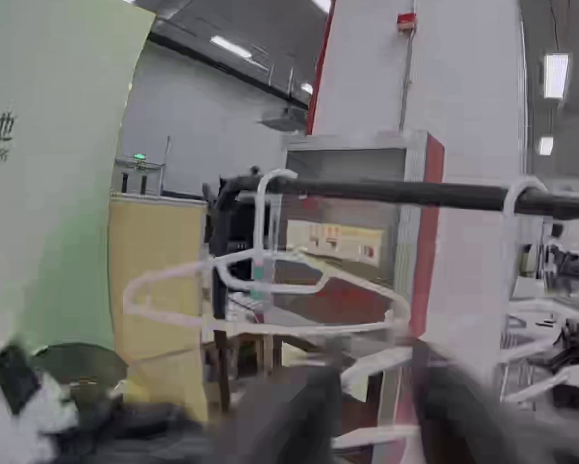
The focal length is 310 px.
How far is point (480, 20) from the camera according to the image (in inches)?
37.29

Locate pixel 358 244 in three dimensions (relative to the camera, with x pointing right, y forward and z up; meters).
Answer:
(0.246, 1.104, -0.047)

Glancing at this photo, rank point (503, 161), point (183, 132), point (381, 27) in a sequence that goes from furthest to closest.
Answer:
point (183, 132) > point (381, 27) > point (503, 161)

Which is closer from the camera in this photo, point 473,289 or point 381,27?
point 473,289

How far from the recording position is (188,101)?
562.0cm

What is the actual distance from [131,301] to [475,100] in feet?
5.115

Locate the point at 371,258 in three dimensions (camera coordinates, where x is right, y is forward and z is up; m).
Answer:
(0.284, 1.067, -0.095)

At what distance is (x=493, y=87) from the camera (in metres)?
0.937

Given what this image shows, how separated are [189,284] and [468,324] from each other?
1.167 m

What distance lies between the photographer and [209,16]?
459.7 cm

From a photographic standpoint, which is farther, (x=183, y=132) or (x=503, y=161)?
(x=183, y=132)

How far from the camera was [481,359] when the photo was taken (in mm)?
986

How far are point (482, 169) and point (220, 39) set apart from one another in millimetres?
5697

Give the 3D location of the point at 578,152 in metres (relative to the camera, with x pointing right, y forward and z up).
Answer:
(5.181, 3.827, 1.424)

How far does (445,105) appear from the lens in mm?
1074

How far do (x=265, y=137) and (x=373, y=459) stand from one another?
7031 mm

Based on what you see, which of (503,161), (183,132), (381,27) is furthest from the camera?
(183,132)

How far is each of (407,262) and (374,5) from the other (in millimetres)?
1354

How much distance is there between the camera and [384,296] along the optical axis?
1.034 metres

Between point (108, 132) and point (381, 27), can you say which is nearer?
point (108, 132)

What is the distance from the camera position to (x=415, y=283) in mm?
973

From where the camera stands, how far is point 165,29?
4587mm

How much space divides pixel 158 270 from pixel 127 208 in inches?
10.78
